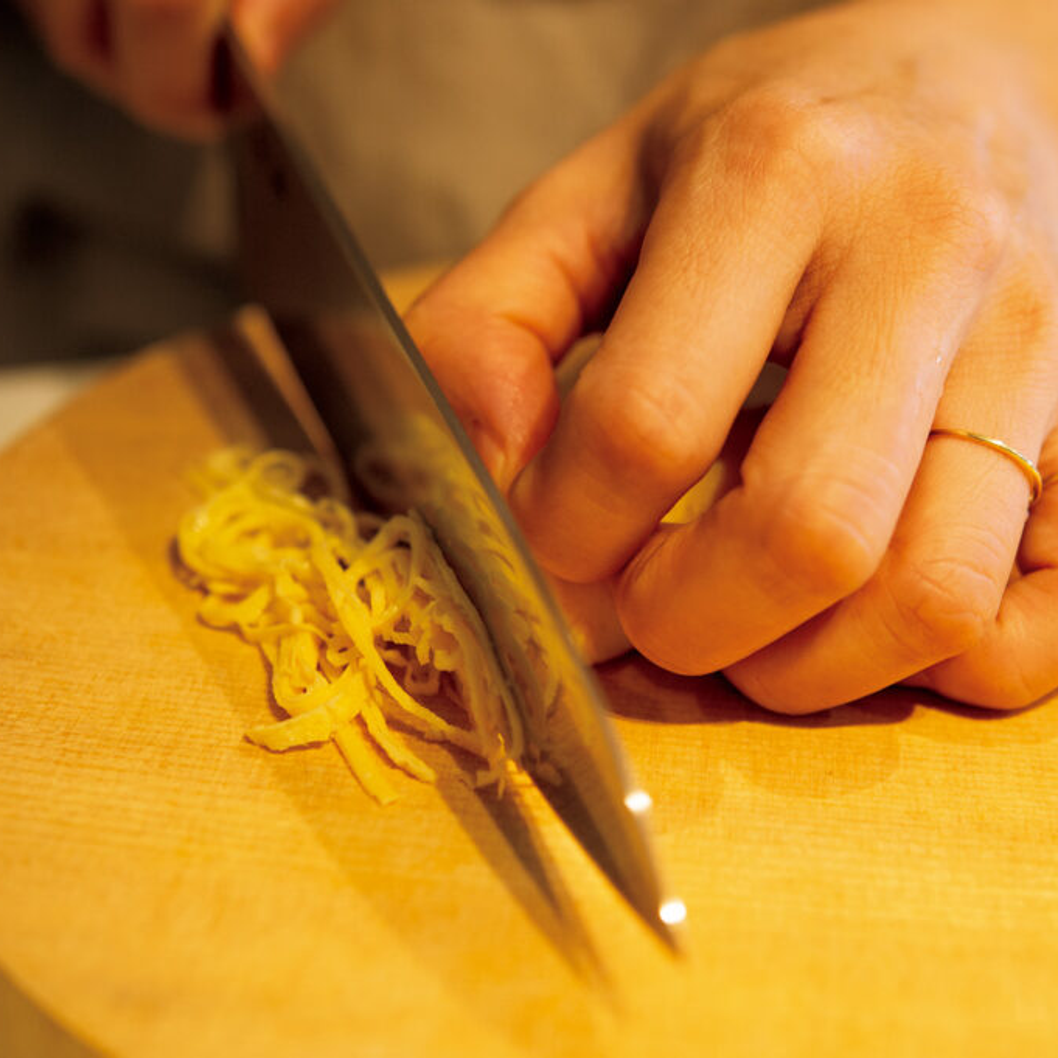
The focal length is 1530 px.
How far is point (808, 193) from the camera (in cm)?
22.6
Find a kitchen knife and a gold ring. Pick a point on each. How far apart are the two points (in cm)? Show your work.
Kitchen knife: pixel (437, 485), depth ≈ 24.4 cm
Gold ring: pixel (1004, 451), depth ≈ 22.5 cm
Offset across the image ≈ 8.5 cm
Depth offset = 24.4 − 22.5 = 1.9 cm
Straight-line distance = √(offset across the image² + depth offset²) = √(8.5² + 1.9²) = 8.7 cm
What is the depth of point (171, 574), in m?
0.25
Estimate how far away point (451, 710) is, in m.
0.23
